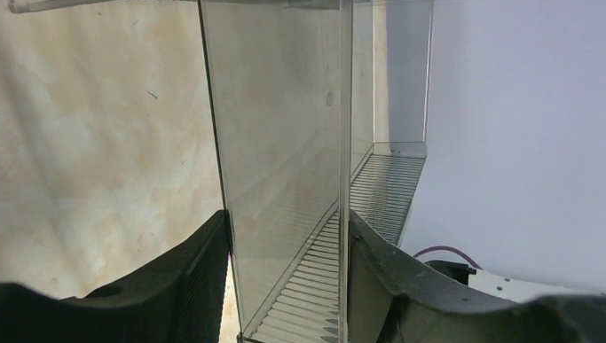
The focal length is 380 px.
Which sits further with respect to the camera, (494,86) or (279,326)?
(494,86)

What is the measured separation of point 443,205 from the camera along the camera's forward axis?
2.668 feet

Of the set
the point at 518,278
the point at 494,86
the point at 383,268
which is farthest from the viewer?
the point at 518,278

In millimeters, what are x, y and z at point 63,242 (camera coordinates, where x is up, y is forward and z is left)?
(-27, 142, 92)

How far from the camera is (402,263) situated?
0.092 metres

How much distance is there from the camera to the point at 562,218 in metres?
0.734

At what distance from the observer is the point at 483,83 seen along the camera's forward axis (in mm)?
672

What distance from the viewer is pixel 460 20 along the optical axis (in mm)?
636

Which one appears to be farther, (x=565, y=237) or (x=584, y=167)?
(x=565, y=237)

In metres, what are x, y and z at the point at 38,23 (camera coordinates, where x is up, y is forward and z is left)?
(0.051, 0.126, 0.091)

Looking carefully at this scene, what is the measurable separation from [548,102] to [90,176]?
71.6cm

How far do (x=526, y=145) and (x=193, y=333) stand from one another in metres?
0.753

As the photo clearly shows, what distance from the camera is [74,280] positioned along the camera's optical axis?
0.148 meters

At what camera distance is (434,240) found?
2.821 ft

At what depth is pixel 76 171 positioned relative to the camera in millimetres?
145

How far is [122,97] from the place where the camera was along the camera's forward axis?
0.162 meters

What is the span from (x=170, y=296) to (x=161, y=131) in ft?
0.431

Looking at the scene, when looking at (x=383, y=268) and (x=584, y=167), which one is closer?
(x=383, y=268)

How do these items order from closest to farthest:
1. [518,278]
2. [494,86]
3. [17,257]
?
1. [17,257]
2. [494,86]
3. [518,278]

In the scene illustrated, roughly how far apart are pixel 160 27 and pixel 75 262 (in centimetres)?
11.2

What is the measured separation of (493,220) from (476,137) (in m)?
0.187

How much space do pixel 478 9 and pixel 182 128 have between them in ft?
1.943

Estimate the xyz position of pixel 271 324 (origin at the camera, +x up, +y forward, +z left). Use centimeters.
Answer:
(-5.8, 14.4, 1.2)
